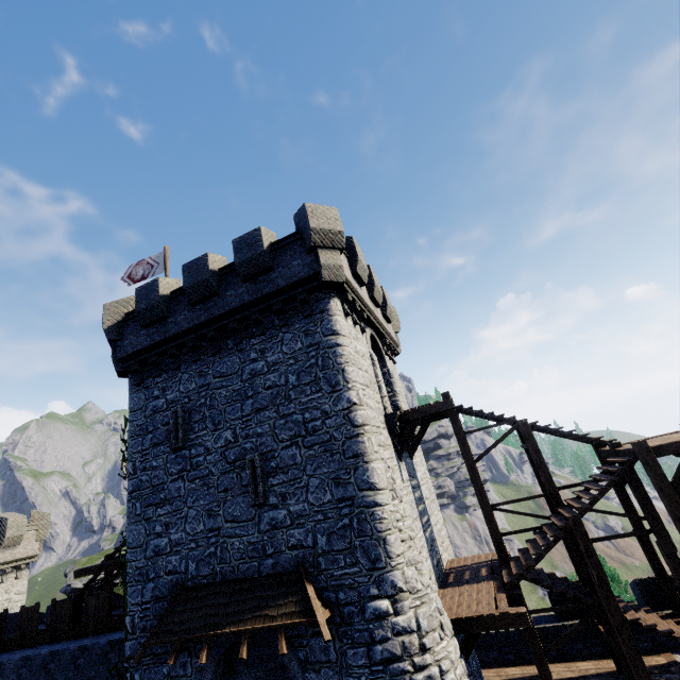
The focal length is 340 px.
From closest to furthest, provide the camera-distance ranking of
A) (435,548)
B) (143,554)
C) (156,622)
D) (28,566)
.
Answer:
(156,622) → (143,554) → (435,548) → (28,566)

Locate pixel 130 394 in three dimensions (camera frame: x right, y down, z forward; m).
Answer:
(-8.86, 2.31, 14.35)

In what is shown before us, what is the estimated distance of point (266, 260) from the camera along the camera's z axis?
12516mm

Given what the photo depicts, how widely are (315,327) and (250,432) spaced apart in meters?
4.24

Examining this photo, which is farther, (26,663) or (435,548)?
(26,663)

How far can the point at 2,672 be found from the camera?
14.3 m

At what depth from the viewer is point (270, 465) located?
11.0 metres

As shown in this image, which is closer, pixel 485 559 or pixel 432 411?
pixel 432 411

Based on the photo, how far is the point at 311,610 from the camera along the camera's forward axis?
884 centimetres

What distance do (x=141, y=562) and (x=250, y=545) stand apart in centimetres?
445

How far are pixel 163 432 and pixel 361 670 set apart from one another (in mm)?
9823

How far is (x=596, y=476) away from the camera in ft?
35.8

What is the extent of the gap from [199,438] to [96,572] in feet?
33.0

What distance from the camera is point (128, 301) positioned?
15555 mm

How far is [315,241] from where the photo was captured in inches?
472

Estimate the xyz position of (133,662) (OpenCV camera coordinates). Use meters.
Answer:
(-6.56, 10.23, 10.79)

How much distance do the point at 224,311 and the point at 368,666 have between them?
1140 cm

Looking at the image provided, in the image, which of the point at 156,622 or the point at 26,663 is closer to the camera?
the point at 156,622

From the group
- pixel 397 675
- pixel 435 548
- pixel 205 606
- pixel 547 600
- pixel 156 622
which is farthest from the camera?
pixel 547 600

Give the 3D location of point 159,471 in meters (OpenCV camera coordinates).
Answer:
(-6.66, 4.85, 12.58)

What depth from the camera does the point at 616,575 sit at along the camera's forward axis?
131 ft

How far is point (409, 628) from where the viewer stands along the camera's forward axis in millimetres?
8375

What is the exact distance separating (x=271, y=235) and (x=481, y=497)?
12.8 m
